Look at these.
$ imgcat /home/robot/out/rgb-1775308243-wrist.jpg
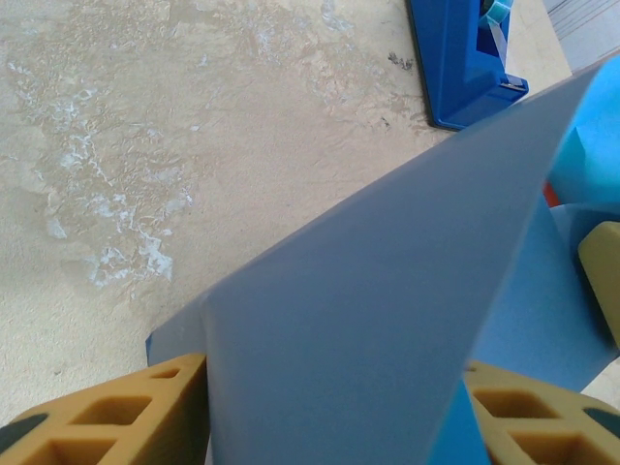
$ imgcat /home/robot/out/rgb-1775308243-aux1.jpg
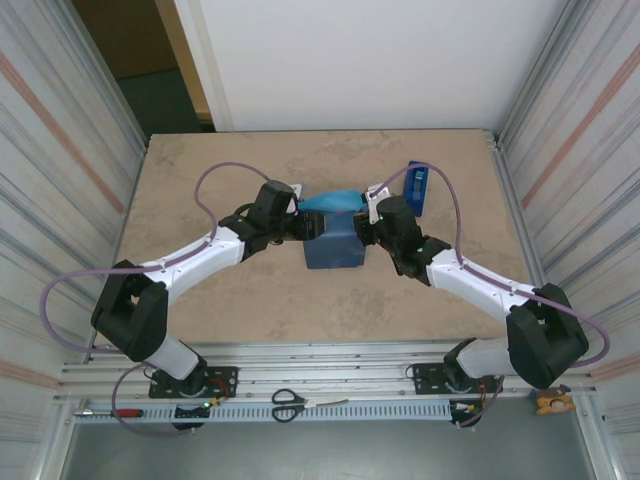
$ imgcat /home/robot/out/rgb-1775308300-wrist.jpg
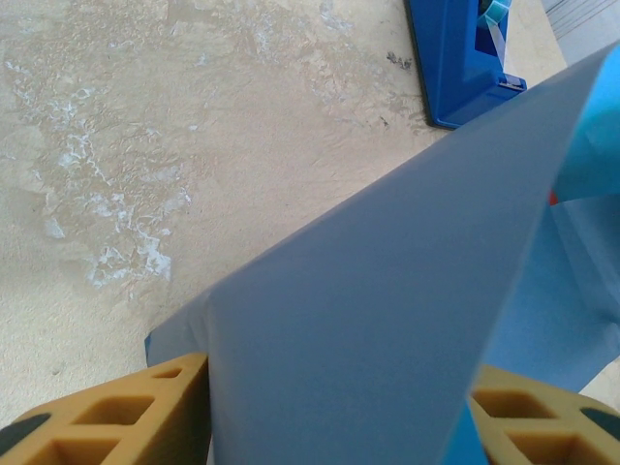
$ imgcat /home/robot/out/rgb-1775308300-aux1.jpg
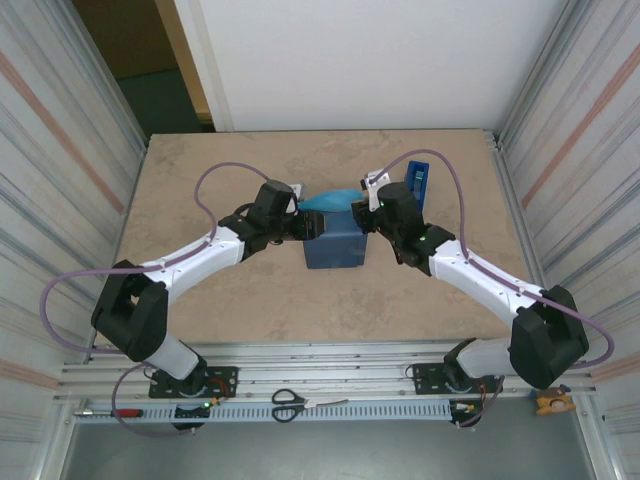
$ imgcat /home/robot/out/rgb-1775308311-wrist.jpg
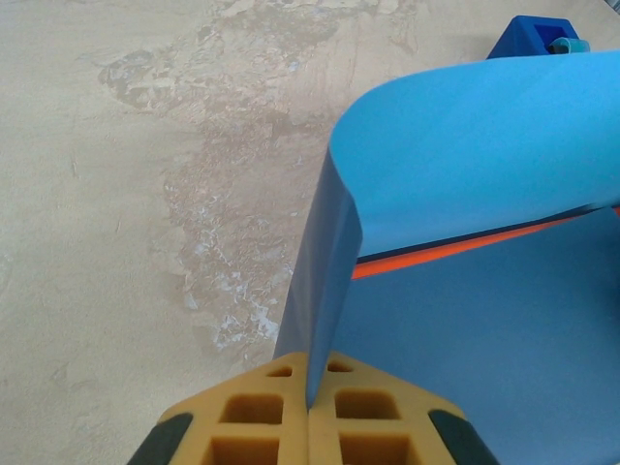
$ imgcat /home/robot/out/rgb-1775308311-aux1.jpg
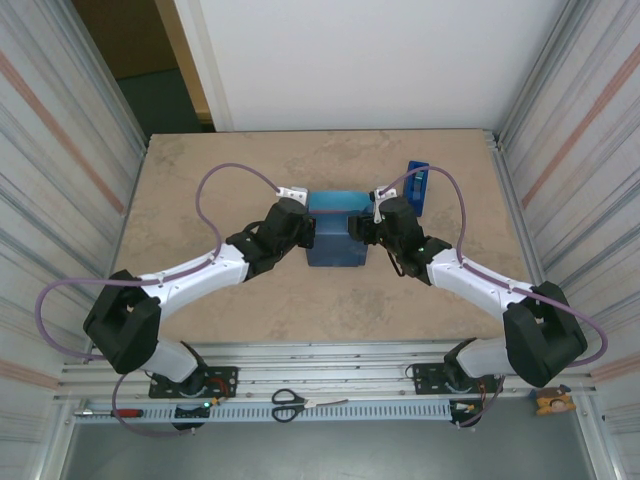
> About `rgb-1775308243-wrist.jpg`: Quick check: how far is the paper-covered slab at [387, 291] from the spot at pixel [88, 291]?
Around 18.4 cm.
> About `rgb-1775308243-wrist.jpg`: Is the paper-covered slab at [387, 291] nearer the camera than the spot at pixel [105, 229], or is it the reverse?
The paper-covered slab at [387, 291].
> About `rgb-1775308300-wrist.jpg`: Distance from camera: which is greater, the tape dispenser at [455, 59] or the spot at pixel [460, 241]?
The tape dispenser at [455, 59].
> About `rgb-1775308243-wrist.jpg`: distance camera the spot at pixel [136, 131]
Around 22.6 cm.
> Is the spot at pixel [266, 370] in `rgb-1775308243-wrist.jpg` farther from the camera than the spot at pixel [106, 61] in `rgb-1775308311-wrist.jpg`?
No.
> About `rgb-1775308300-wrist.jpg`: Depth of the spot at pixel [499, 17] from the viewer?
Around 32.4 cm.
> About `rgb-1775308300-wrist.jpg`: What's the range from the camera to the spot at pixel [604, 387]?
Around 37.7 cm.
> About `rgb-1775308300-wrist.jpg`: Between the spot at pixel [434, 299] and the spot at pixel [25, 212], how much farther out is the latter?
Around 13.0 cm.
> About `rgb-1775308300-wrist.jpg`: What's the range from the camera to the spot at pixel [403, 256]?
Around 7.0 cm.
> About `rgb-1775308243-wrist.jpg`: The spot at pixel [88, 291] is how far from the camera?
Around 19.6 cm.
